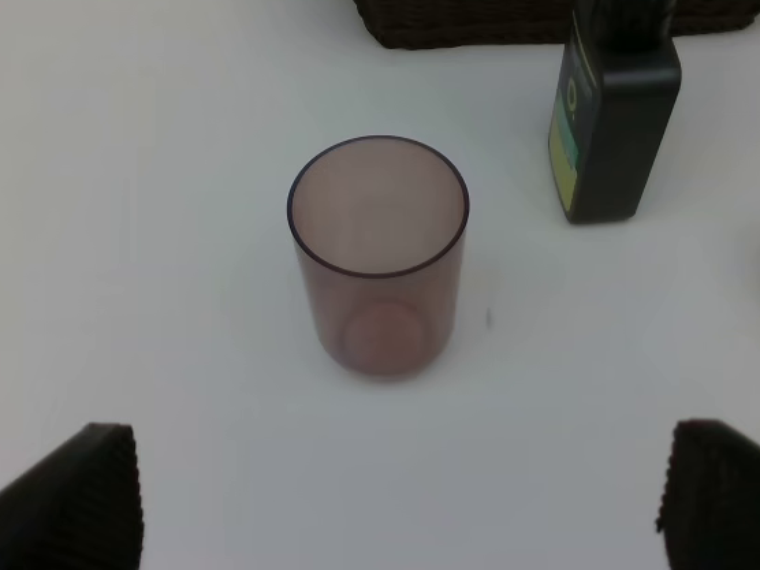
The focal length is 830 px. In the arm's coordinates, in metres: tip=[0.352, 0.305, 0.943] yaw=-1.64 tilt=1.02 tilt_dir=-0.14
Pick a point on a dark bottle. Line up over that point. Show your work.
Dark bottle: pixel (621, 64)
Where the gripper would land: below the picture
Offset right in the picture ≈ 0.115 m
Offset up in the picture ≈ 0.221 m
Picture right, in the arm's axes = (cos(yaw), sin(yaw)) = (cos(-1.64), sin(-1.64)) = (-0.069, -0.998)
Picture up, in the arm's axes = (-sin(yaw), cos(yaw)) = (0.998, -0.069)
Move = offset right · picture right + offset up · picture up = 0.115 · (-0.069, -0.998) + 0.221 · (0.998, -0.069) = (0.213, -0.130) m
New position = tip + move = (0.352, 0.305) + (0.213, -0.130) = (0.565, 0.175) m
Length of the move = √(0.213² + (-0.130)²) = 0.250 m
Lined up to begin with (within 0.02 m)? 0.250 ≥ 0.02, so no
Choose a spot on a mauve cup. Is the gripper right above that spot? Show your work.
Mauve cup: pixel (377, 204)
Where the gripper would land: below the picture
Offset right in the picture ≈ 0.015 m
Offset up in the picture ≈ 0.175 m
Picture right, in the arm's axes = (cos(yaw), sin(yaw)) = (cos(-1.64), sin(-1.64)) = (-0.069, -0.998)
Picture up, in the arm's axes = (-sin(yaw), cos(yaw)) = (0.998, -0.069)
Move = offset right · picture right + offset up · picture up = 0.015 · (-0.069, -0.998) + 0.175 · (0.998, -0.069) = (0.174, -0.027) m
New position = tip + move = (0.352, 0.305) + (0.174, -0.027) = (0.526, 0.278) m
Length of the move = √(0.174² + (-0.027)²) = 0.176 m
Lined up (within 0.02 m)? 0.176 ≥ 0.02, so no
